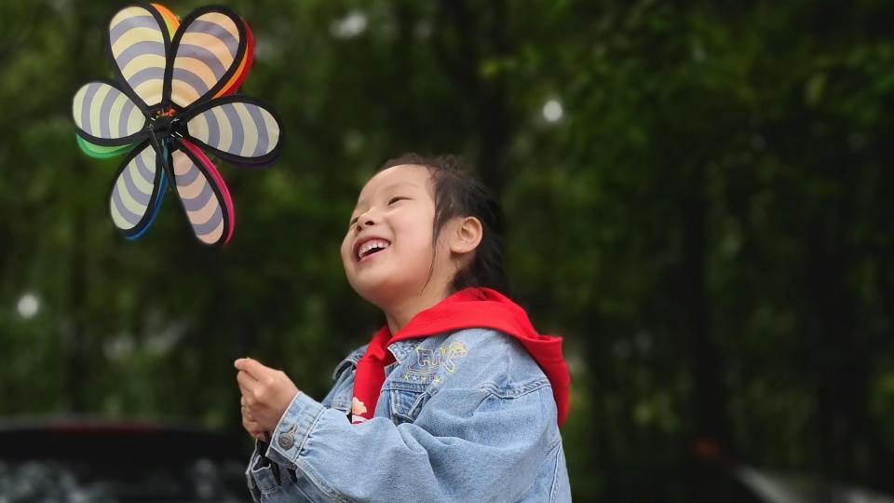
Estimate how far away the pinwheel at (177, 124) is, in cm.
401.3
